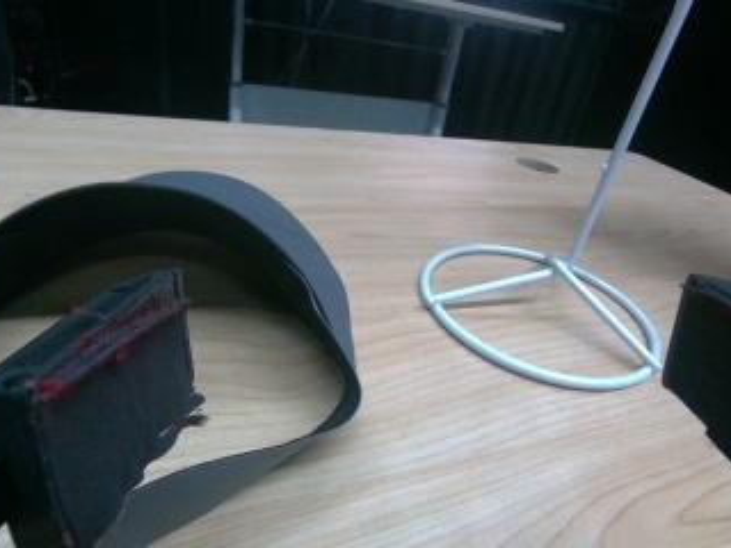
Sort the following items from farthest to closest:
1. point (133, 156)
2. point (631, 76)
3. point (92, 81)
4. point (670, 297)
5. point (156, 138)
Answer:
point (92, 81)
point (631, 76)
point (156, 138)
point (133, 156)
point (670, 297)

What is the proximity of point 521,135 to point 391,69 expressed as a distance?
0.88 metres

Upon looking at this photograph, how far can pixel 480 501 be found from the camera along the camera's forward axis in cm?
17.1

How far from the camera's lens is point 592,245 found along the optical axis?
382 mm

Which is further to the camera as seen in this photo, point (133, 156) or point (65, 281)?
point (133, 156)

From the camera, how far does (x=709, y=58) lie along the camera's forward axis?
1.35 metres

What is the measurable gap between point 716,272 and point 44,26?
194.3cm

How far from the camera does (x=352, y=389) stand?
181 mm

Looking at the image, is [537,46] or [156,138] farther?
[537,46]

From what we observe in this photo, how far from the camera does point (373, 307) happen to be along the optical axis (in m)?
0.26

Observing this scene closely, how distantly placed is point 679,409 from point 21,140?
466mm

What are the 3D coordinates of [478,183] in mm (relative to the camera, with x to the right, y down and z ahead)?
(108, -86, 469)

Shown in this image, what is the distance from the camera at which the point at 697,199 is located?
54.9 centimetres

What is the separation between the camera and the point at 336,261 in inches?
11.75

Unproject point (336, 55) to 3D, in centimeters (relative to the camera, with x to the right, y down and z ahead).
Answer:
(-11.4, -88.0, 200.2)

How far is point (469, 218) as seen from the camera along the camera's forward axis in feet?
1.28
